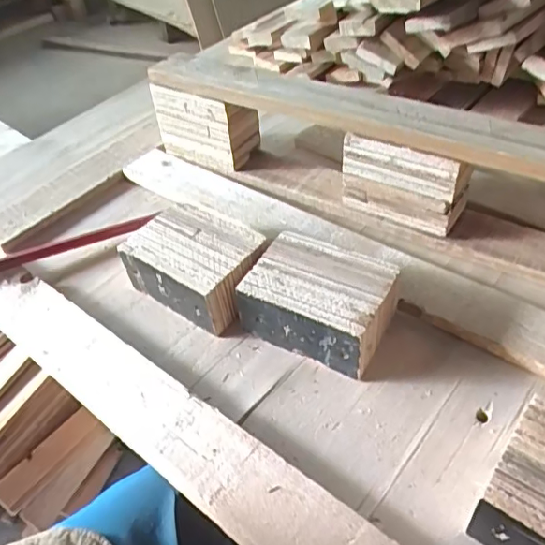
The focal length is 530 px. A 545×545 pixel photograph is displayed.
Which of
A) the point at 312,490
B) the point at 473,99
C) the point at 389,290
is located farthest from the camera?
the point at 473,99

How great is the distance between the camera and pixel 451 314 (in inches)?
18.89

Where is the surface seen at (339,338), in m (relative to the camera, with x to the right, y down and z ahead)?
(0.053, 0.053, 0.425)

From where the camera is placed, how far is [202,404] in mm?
433

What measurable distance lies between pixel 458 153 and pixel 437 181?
36 millimetres

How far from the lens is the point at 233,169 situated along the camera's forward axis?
70.3 centimetres

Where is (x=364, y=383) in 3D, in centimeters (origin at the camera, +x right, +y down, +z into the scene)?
(7.8, 9.4, 45.2)

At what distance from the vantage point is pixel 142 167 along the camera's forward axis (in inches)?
28.62

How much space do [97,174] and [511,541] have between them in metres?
0.60

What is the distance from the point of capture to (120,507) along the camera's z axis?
49.8cm

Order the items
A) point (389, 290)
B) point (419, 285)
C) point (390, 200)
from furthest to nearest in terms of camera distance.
point (390, 200) > point (419, 285) > point (389, 290)

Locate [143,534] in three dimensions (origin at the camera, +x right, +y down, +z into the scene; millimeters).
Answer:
(-115, 234, 476)

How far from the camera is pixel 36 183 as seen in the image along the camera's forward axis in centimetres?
72.4

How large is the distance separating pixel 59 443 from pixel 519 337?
2.866 feet

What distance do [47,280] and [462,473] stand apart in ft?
1.44

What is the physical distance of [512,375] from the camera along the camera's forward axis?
449mm

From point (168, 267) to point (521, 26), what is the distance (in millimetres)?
523

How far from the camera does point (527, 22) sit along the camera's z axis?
655 millimetres

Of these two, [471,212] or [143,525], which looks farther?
[471,212]

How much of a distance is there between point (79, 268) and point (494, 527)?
1.531 feet

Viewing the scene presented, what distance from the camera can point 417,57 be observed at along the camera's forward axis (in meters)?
0.73

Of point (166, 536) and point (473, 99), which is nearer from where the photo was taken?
point (166, 536)

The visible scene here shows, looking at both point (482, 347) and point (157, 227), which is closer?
point (482, 347)
